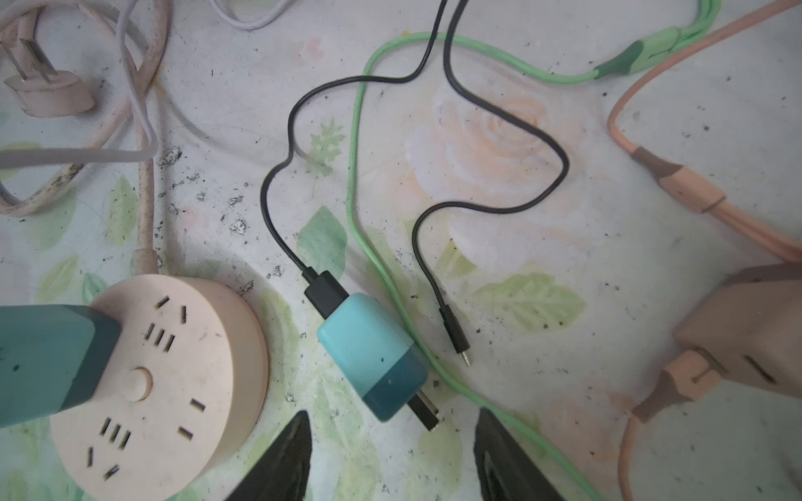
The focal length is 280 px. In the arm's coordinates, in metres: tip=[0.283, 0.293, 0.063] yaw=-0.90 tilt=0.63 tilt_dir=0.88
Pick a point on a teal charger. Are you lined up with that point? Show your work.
Teal charger: at (369, 345)
Going straight down, the gripper lands at: (395, 411)
Error right in the picture ≈ -0.010 m
Error up in the picture ≈ 0.022 m
Picture right, in the arm's axes = (cos(yaw), sin(yaw)) = (cos(-0.90), sin(-0.90)) = (0.622, -0.783)
Picture up, in the arm's axes = (-sin(yaw), cos(yaw)) = (0.783, 0.622)
Move = error right × picture right + error up × picture up = -0.010 × (0.622, -0.783) + 0.022 × (0.783, 0.622) = (0.011, 0.022) m
Target = tip + move = (0.283, 0.293) + (0.011, 0.022) = (0.294, 0.315) m
Length of the move = √(0.011² + 0.022²) = 0.025 m
Lined up (within 0.02 m)? 0.025 ≥ 0.02, so no
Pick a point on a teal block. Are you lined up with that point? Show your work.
Teal block: at (79, 341)
Going straight down, the gripper lands at: (395, 411)
Error right in the picture ≈ -0.140 m
Error up in the picture ≈ 0.024 m
Picture right, in the arm's axes = (cos(yaw), sin(yaw)) = (cos(-0.90), sin(-0.90)) = (0.622, -0.783)
Picture up, in the arm's axes = (-sin(yaw), cos(yaw)) = (0.783, 0.622)
Move = error right × picture right + error up × picture up = -0.140 × (0.622, -0.783) + 0.024 × (0.783, 0.622) = (-0.068, 0.125) m
Target = tip + move = (0.283, 0.293) + (-0.068, 0.125) = (0.215, 0.418) m
Length of the move = √((-0.068)² + 0.125²) = 0.142 m
Lined up (within 0.02 m)? 0.142 ≥ 0.02, so no
